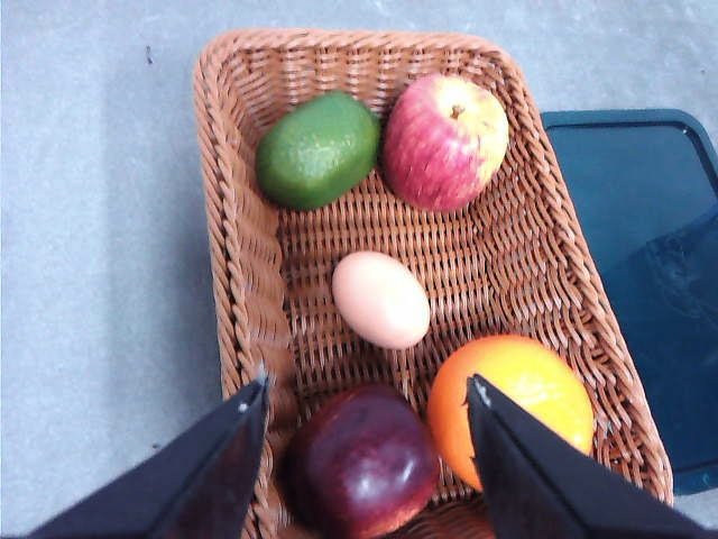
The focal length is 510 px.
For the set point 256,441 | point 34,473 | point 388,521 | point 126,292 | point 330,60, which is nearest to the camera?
point 256,441

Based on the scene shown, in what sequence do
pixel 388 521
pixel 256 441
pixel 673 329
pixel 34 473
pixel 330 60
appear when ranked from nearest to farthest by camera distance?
pixel 256 441, pixel 388 521, pixel 34 473, pixel 330 60, pixel 673 329

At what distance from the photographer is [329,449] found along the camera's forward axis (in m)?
0.21

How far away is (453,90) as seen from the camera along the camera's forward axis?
289 millimetres

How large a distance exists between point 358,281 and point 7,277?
0.19 metres

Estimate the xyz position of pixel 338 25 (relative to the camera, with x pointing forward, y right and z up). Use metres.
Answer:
(0.394, -0.027, 0.187)

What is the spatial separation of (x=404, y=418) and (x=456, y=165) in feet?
0.45

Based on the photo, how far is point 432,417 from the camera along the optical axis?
0.25 meters

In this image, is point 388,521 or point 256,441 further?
point 388,521

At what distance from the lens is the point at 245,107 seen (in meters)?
0.30

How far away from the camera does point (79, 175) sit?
1.005 ft

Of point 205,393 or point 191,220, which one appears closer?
point 205,393

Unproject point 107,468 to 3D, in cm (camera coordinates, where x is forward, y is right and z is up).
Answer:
(25.2, -13.1, -9.8)

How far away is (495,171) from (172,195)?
19.5cm

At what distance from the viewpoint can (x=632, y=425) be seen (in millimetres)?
253

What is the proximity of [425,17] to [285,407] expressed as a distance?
0.33 metres

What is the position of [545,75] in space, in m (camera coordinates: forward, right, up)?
(0.418, 0.140, 0.157)

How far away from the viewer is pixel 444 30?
1.360 ft

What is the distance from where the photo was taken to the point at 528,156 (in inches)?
12.13

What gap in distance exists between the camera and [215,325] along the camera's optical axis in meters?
0.29

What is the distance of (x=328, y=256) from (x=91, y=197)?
0.14 meters

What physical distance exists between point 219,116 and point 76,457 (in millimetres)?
184

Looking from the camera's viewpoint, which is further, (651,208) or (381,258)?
(651,208)
